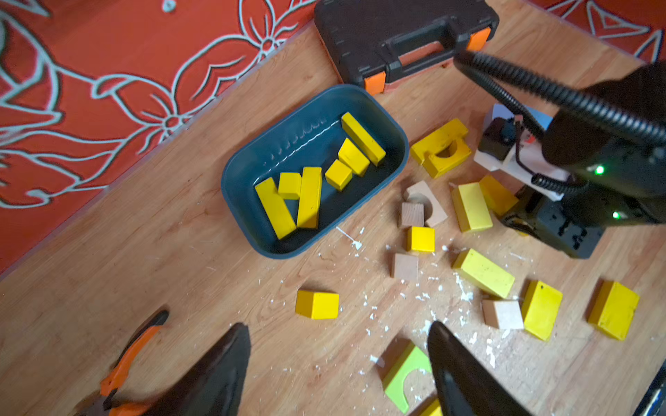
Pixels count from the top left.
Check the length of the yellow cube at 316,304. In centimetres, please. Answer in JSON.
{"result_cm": 5.7}

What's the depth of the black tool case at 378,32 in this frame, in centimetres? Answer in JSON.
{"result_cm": 37.7}

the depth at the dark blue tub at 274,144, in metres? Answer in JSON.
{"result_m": 0.356}

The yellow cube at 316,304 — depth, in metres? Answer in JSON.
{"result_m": 0.297}

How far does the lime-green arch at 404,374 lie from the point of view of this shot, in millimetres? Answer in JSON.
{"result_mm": 265}

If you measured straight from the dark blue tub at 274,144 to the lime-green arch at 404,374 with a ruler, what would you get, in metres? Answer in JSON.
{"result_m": 0.331}

